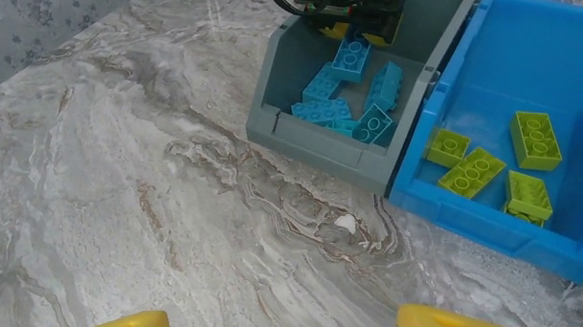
Q: To get the lime green lego at pixel (535, 142) to the horizontal middle of the wrist-camera image, which way does it need to be moved sideways?
A: Left.
Q: Of the bright blue divided plastic bin at pixel (516, 61) and the lime brick at pixel (450, 145), which would the gripper's fingertips have to travel a shorter distance to reach?
A: The lime brick.
Q: Would advancing the gripper 200 millimetres along its pointing direction carry the fingertips beyond the point level with the lime green lego at pixel (535, 142)? True or false?
A: False.
Q: If the robot picked up the bright blue divided plastic bin at pixel (516, 61), which way would it have to carry it in the image to reach the lime green lego at pixel (535, 142), down or up?
A: Down.
